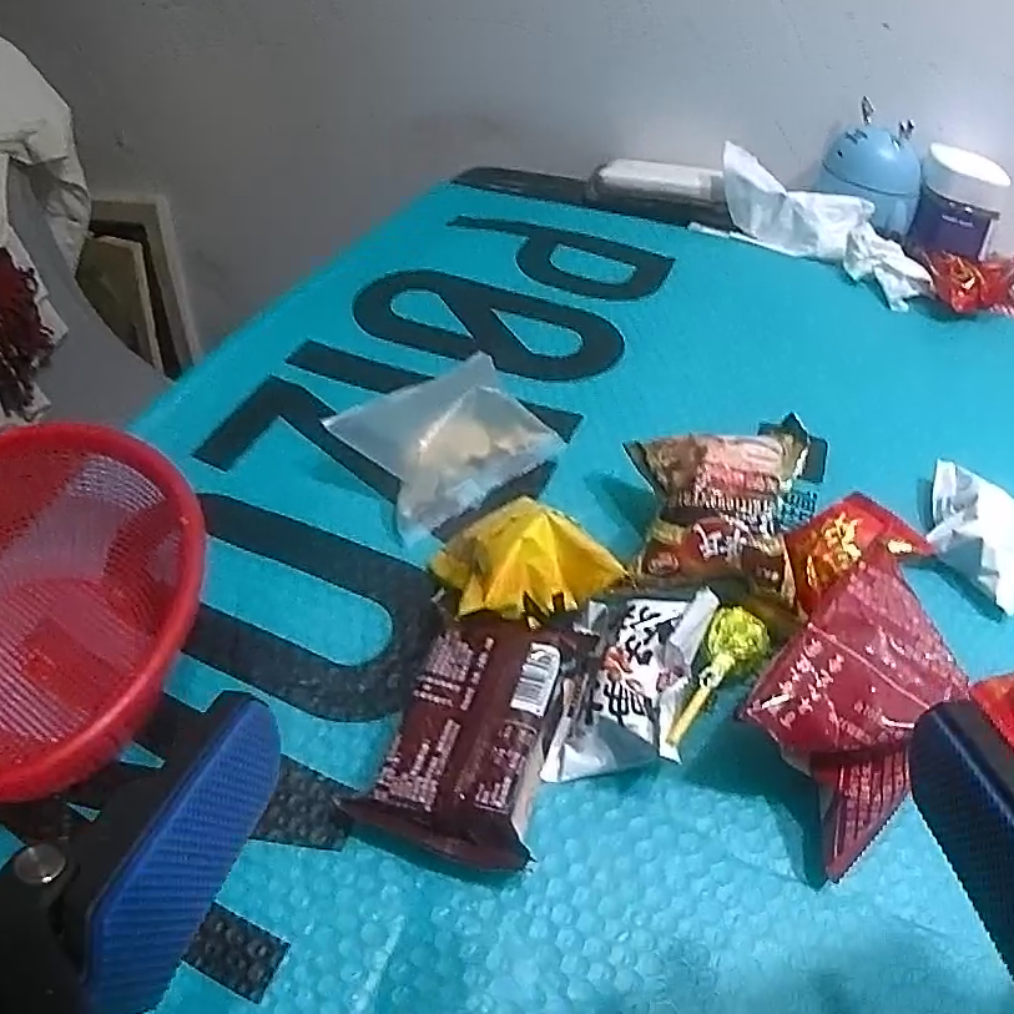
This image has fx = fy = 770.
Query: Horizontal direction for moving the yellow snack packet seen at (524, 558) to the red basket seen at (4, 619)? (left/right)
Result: left
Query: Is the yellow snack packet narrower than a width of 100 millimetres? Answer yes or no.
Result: Yes.
